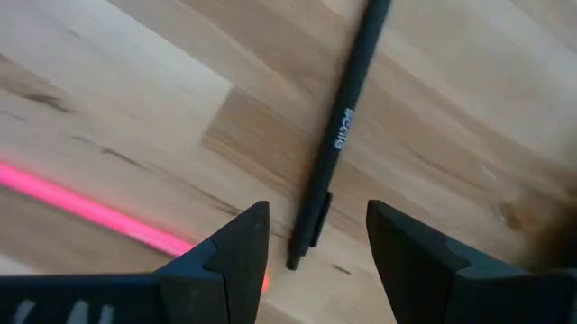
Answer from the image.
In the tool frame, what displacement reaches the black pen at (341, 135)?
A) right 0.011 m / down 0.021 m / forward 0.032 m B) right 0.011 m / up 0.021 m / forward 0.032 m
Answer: B)
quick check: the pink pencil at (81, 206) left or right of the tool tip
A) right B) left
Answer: B)
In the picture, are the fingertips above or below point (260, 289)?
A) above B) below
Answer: A)
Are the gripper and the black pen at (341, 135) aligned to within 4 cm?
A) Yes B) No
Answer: A)
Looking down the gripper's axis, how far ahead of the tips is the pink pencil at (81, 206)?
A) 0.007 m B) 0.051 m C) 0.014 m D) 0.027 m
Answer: D)
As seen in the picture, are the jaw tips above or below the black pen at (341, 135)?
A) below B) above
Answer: A)
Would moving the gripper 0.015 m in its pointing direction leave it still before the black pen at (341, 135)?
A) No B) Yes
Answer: B)
